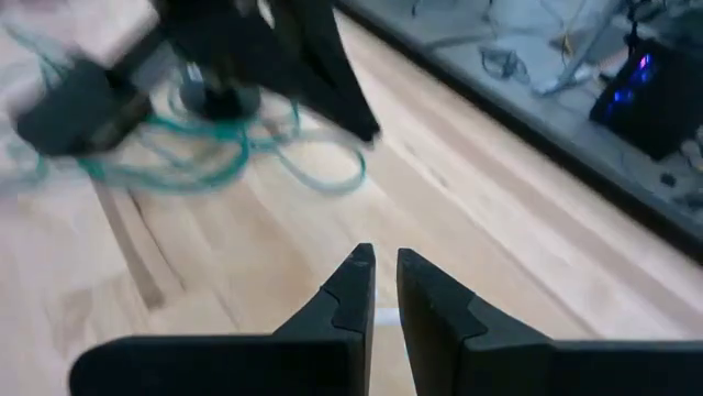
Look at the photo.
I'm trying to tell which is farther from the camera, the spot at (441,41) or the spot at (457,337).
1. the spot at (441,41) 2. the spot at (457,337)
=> 1
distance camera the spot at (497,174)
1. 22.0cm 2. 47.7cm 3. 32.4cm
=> 3
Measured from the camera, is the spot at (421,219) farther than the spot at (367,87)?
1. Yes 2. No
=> 2
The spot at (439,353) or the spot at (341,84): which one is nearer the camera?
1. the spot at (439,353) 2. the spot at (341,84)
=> 1
